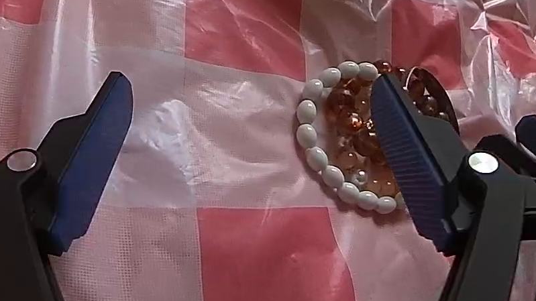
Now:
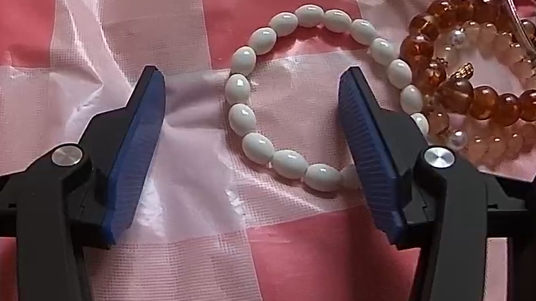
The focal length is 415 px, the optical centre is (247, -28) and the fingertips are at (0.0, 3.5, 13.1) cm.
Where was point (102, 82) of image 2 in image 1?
[85, 53]
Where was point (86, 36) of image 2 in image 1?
[74, 6]
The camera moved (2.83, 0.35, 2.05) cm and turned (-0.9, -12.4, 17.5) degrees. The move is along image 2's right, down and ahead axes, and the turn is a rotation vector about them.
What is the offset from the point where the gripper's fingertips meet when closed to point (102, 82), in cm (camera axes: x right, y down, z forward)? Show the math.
Same point in image 1: (85, 53)
Lens distortion: large, but it has little effect on this depth
With the camera's turn undone = (85, 53) rotated by (0.9, 12.4, -17.5) degrees = (209, 72)
Parallax in x = 209 − 102 = 107 px
Pixels from centre = 209 − 247 = -38 px
Depth = (focal length × move right − pixels from centre × move ahead) / parallax = (415 × 2.83 − (-38) × 2.05) / 107 = (1174.45 − (-77.9)) / 107 = 1252.35 / 107 = 11.7 cm
Right of the camera ≈ -4.4 cm
Down from the camera ≈ 3.3 cm
Offset = (right, down, depth) − fingertips = (-4.4, 3.3, 11.7) − (0.0, 3.5, 13.1) = (-4.4, -0.2, -1.4) cm
Between the fingers? maybe
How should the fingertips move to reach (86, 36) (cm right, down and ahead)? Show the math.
Same point in image 1: (74, 6)
Lens distortion: large, but it has little effect on this depth
With the camera's turn undone = (74, 6) rotated by (0.9, 12.4, -17.5) degrees = (187, 32)
Parallax in x = 187 − 86 = 101 px
Pixels from centre = 187 − 247 = -60 px
Depth = (focal length × move right − pixels from centre × move ahead) / parallax = (415 × 2.83 − (-60) × 2.05) / 101 = (1174.45 − (-123)) / 101 = 1297.45 / 101 = 12.8 cm
Right of the camera ≈ -5.3 cm
Down from the camera ≈ 2.1 cm
Offset = (right, down, depth) − fingertips = (-5.3, 2.1, 12.8) − (0.0, 3.5, 13.1) = (-5.3, -1.4, -0.3) cm
Between the fingers? no
